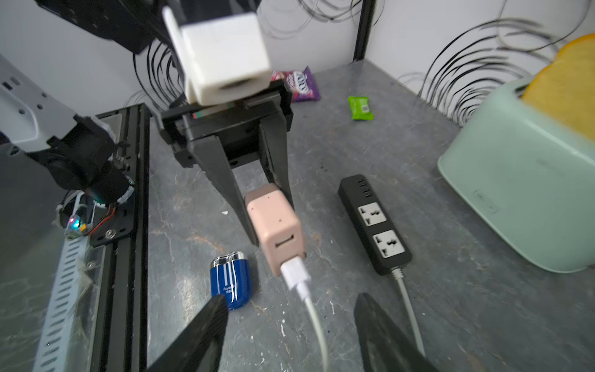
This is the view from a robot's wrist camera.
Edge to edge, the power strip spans 6 cm.
